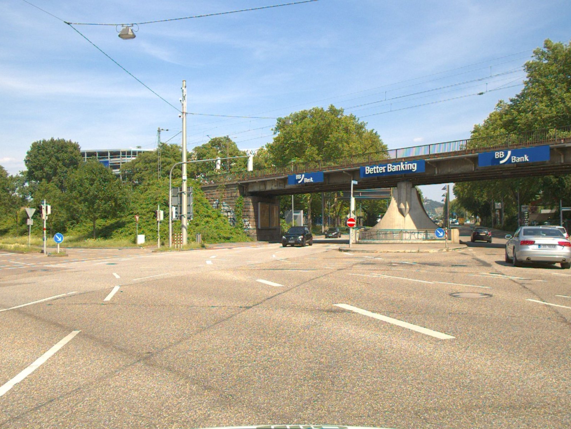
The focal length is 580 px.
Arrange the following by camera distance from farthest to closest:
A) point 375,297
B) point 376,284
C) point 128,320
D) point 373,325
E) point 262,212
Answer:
point 262,212 → point 376,284 → point 375,297 → point 128,320 → point 373,325

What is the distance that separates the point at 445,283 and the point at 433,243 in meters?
28.0

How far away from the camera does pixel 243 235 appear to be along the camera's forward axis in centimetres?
6220

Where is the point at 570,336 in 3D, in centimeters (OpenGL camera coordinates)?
(335, -137, -687)

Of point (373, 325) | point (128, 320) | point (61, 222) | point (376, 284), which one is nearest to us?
point (373, 325)

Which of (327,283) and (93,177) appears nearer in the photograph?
(327,283)

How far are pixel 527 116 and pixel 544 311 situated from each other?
70.4m

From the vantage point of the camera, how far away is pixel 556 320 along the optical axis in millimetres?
8001

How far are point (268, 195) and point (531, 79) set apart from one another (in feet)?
118

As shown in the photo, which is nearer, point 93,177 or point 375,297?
point 375,297

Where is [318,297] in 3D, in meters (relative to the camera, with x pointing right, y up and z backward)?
(0.59, -1.40, -10.25)

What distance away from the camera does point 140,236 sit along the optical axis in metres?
56.8

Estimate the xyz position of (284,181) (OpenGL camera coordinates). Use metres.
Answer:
(-0.14, 3.19, -59.16)

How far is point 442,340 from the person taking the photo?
6805 millimetres

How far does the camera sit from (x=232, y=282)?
42.9 feet

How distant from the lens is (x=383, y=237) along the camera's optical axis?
4386 centimetres

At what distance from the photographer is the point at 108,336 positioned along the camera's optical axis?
23.5 ft

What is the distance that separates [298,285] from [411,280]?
2.71m

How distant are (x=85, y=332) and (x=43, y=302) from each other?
11.6 ft

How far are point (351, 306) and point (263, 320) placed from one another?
1749mm

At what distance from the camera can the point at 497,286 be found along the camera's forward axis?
1202 centimetres

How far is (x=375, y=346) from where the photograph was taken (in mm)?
6530
